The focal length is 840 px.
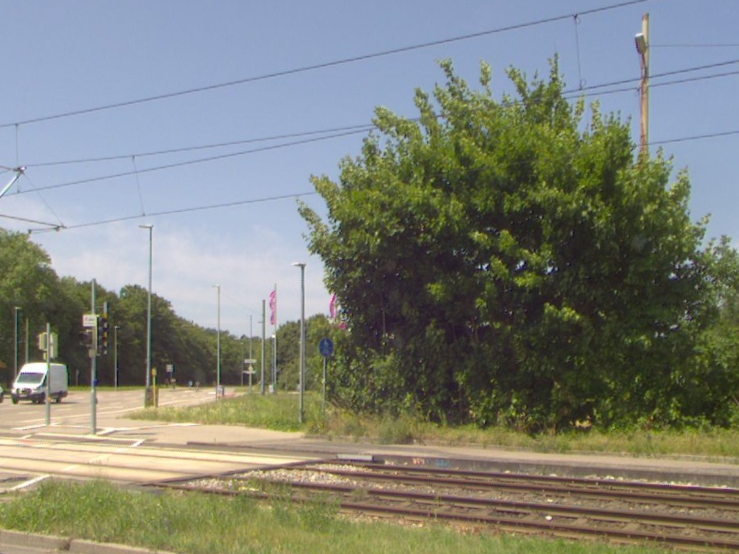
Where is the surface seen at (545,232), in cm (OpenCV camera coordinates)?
(449, -106, 2201)

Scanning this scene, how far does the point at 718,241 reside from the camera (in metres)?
22.9

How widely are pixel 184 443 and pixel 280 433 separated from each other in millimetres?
5602

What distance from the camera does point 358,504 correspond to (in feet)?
37.0

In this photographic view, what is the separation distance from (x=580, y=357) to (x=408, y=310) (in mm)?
5097

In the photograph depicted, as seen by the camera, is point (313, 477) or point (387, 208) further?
point (387, 208)

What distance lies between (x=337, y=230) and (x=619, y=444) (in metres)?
11.8

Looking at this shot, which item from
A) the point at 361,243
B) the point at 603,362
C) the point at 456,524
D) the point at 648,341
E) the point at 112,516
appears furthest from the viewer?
the point at 361,243

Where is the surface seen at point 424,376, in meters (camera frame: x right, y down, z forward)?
(1.65, 2.91, 25.28)

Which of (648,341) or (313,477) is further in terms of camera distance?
(648,341)

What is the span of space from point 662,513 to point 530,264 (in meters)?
11.5

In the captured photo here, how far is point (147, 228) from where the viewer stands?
40.0 meters

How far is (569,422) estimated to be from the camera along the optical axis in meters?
24.1

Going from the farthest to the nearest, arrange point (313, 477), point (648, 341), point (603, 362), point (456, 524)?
point (603, 362)
point (648, 341)
point (313, 477)
point (456, 524)

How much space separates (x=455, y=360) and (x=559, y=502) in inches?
500

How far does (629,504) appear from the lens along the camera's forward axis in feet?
41.9

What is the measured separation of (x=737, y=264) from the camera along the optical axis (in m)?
23.3

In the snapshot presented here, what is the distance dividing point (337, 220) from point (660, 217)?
10727 mm

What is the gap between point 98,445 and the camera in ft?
69.6

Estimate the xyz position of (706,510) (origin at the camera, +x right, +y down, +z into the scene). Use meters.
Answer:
(4.92, 3.29, 12.25)

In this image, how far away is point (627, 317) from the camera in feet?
81.2

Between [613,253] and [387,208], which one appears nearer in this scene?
[613,253]

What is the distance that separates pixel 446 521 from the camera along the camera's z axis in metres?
10.6
